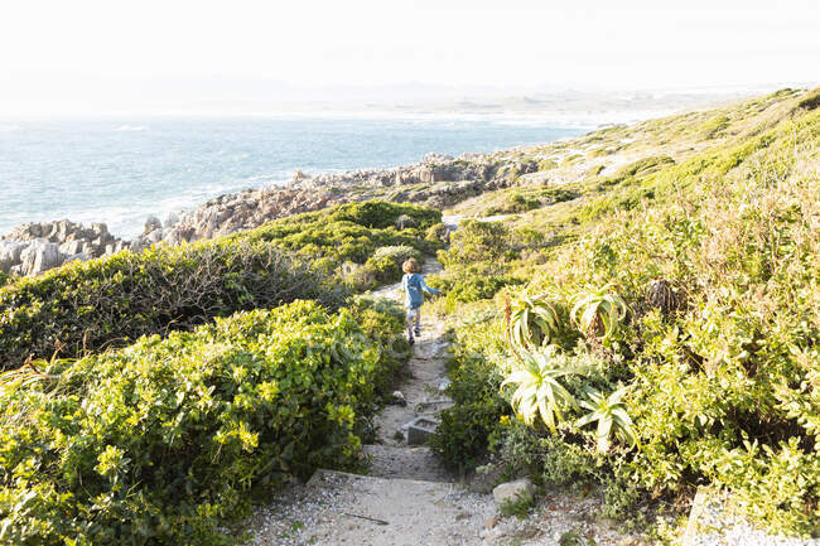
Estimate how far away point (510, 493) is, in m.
3.857
